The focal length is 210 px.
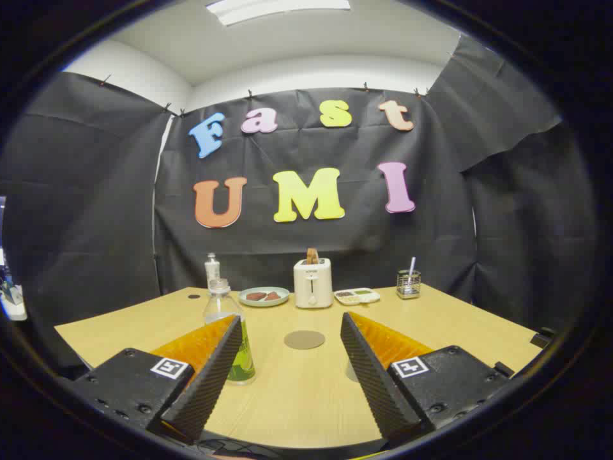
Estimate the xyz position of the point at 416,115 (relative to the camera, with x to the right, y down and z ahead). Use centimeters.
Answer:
(73.4, -85.8, 99.4)

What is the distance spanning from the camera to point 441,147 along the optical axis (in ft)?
3.103

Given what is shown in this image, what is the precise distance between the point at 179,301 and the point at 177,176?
0.826 m

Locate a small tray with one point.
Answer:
(357, 296)

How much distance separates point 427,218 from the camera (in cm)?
93.2

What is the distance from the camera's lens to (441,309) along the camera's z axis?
0.465m

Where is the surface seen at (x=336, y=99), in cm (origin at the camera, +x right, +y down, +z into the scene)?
(21.3, -97.1, 105.9)

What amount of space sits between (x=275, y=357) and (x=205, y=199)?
3.170 ft

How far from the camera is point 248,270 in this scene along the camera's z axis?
0.946 meters

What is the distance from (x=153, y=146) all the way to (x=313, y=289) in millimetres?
1325

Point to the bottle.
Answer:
(244, 365)

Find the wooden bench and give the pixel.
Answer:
(301, 396)

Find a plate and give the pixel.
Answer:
(264, 296)

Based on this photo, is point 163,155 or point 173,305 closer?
point 173,305

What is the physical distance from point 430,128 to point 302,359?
1.456 metres

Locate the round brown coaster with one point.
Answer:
[304, 339]

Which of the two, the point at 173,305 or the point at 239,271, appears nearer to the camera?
the point at 173,305

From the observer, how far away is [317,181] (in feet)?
3.320

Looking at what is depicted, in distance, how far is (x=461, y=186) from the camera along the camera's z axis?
2.977 feet

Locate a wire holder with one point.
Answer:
(408, 283)

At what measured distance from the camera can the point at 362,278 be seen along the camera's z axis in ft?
3.023

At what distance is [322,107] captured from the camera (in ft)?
3.462
